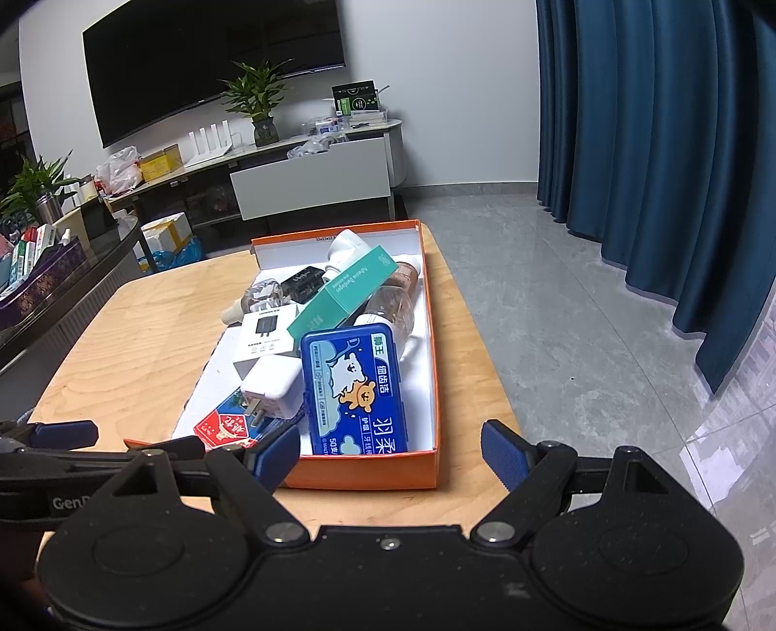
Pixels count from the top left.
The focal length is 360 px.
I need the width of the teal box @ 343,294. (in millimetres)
About 31 millimetres.
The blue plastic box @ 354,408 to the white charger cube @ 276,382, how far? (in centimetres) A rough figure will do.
About 7 centimetres.
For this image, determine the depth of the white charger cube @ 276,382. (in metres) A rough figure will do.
About 0.25 metres.
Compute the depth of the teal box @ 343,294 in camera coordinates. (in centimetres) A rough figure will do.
About 28 centimetres.
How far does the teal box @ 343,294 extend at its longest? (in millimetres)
About 120 millimetres.
